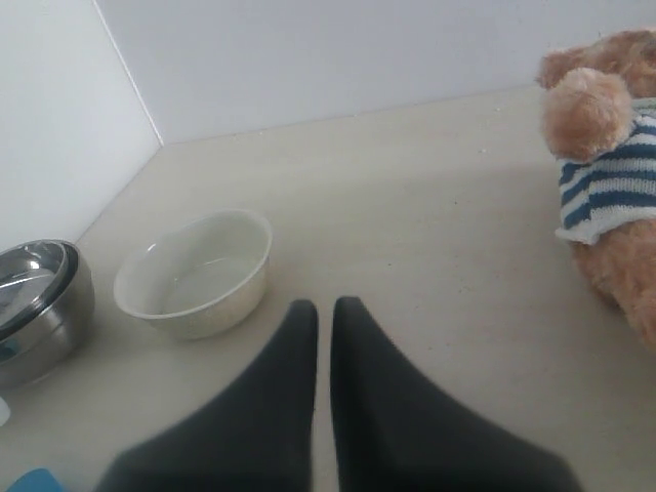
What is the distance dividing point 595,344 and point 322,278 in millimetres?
206

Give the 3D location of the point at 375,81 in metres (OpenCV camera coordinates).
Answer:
(0.067, -0.190, 0.680)

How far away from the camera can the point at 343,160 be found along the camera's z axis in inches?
23.72

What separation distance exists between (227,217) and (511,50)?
42.2 centimetres

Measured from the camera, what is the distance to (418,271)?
1.328ft

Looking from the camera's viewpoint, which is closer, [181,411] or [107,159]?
[181,411]

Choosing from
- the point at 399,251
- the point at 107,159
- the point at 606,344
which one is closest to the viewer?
the point at 606,344

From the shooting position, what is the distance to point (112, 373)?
391 millimetres

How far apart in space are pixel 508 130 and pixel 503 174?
0.312ft

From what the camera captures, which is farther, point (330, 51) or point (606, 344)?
point (330, 51)

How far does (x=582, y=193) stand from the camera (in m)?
0.304

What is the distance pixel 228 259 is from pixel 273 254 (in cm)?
4.2

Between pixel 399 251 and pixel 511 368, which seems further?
pixel 399 251

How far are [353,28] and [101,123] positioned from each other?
0.340 m

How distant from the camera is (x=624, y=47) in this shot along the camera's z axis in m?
0.349

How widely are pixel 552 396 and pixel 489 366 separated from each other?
0.039 meters

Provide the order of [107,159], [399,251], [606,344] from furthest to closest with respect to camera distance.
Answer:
[107,159], [399,251], [606,344]

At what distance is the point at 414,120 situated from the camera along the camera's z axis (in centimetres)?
65.1

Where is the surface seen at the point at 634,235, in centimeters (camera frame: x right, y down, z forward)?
(16.3, 0.6, 26.8)

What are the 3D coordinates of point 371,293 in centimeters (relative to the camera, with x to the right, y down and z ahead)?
(3.6, 5.6, 39.6)

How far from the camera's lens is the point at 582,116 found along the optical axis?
27.0cm

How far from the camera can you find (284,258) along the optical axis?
464 mm

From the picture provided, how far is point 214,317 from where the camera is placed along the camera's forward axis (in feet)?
1.191
